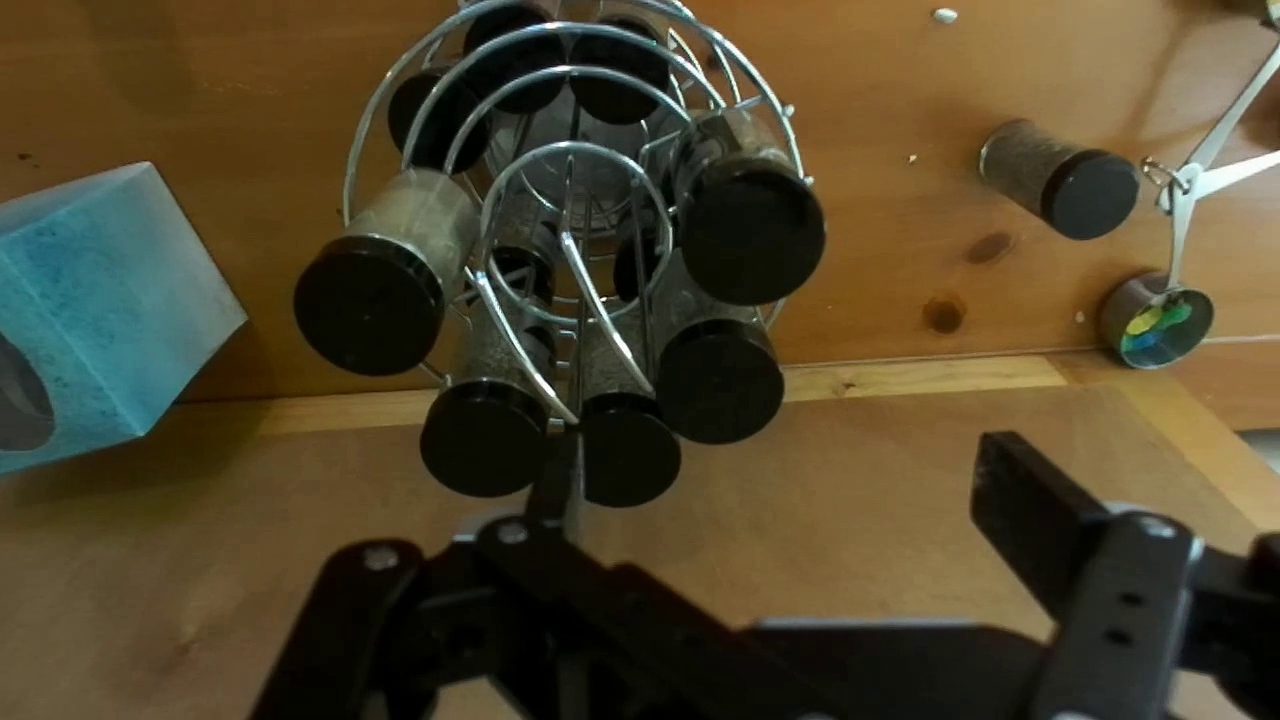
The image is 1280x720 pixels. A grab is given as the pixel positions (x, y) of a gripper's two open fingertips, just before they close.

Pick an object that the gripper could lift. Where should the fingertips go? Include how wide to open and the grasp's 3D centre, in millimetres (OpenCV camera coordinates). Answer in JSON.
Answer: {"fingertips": [[1022, 233], [1105, 123]], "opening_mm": 65, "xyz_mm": [222, -98, 391]}

